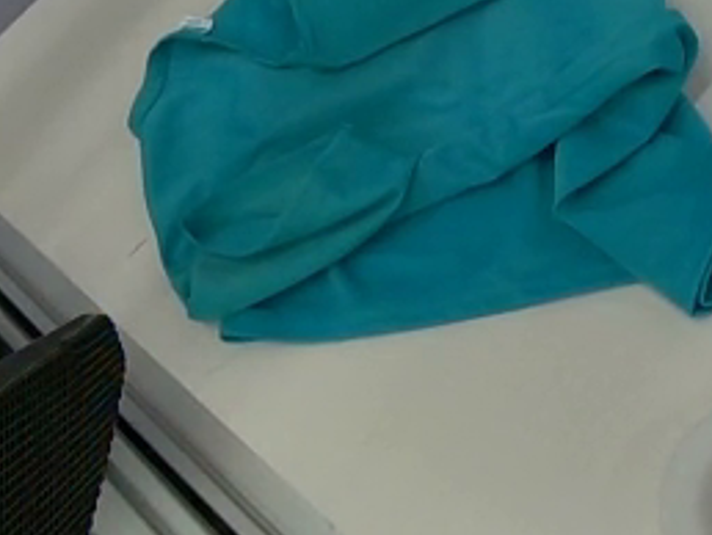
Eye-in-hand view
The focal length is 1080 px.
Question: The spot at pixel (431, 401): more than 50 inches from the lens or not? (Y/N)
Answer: N.

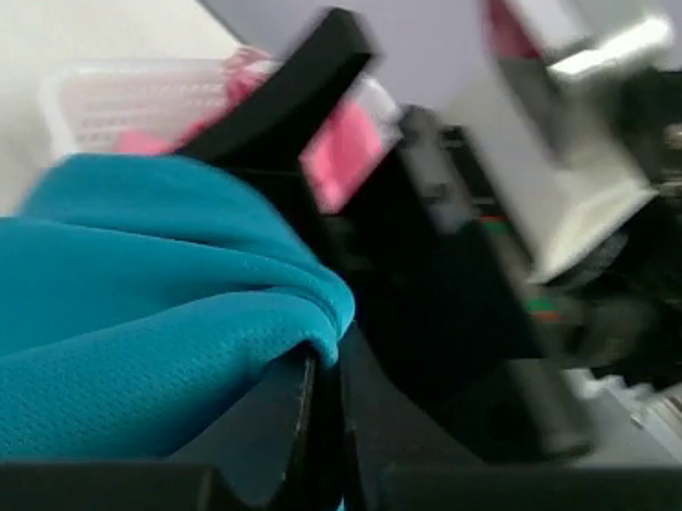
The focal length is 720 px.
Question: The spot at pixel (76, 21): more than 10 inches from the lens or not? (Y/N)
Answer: Y.

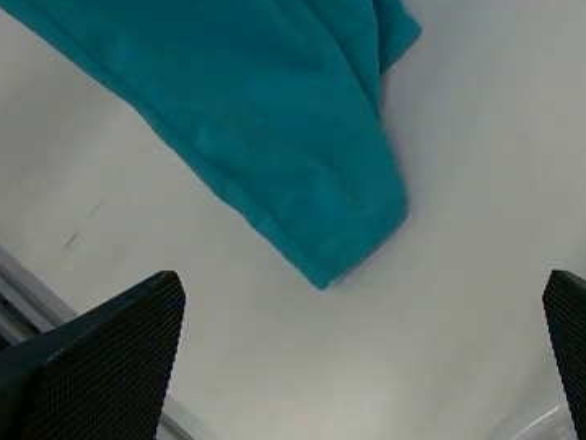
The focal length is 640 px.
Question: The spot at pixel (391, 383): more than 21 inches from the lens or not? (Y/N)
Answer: N.

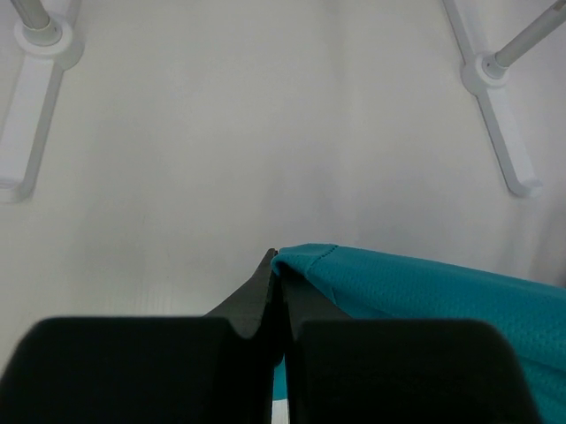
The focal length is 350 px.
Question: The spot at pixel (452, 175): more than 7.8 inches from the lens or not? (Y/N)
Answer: Y.

